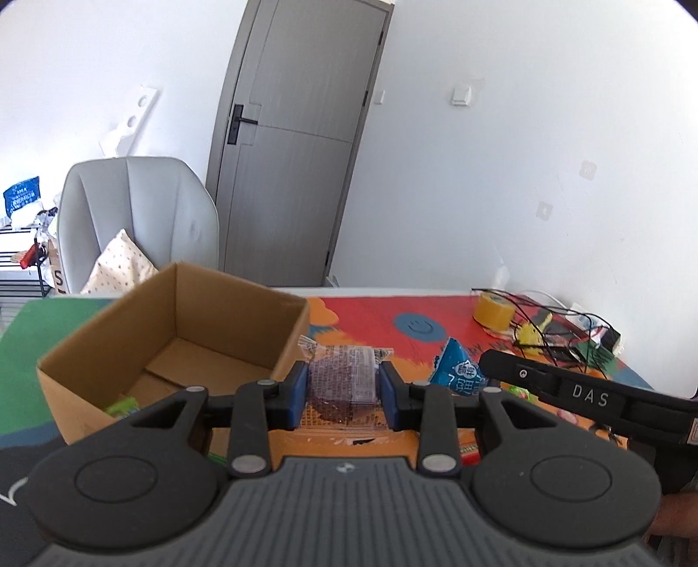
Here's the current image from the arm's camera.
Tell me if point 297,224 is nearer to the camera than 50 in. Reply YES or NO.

NO

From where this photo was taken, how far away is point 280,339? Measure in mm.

332 mm

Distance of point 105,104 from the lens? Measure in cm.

115.2 cm

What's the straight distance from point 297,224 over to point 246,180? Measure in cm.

43.8 cm

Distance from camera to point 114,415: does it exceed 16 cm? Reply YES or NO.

YES

